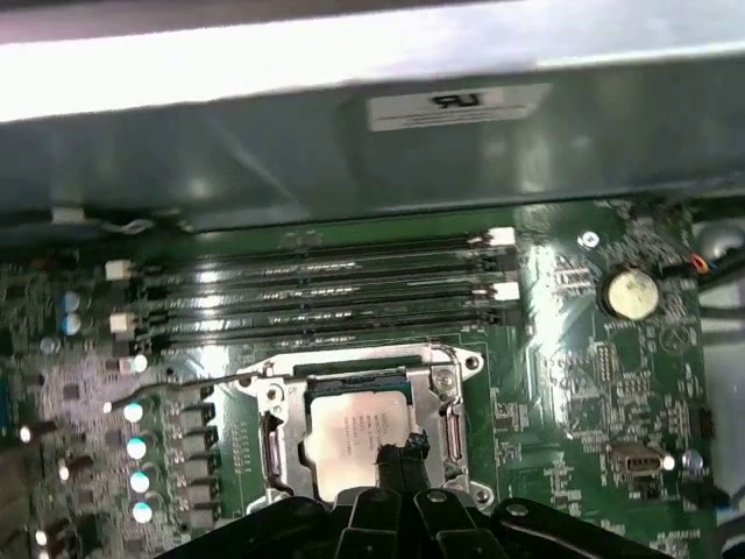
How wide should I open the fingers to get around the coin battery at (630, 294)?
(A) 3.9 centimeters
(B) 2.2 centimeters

(B)

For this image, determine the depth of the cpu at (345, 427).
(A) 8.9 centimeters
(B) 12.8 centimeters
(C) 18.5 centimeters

(C)

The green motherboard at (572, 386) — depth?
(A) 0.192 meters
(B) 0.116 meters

(A)

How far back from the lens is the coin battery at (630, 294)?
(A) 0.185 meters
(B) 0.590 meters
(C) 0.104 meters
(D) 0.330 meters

(A)

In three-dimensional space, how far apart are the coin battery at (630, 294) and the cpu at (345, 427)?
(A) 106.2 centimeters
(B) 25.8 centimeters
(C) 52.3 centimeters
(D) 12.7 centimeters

(D)

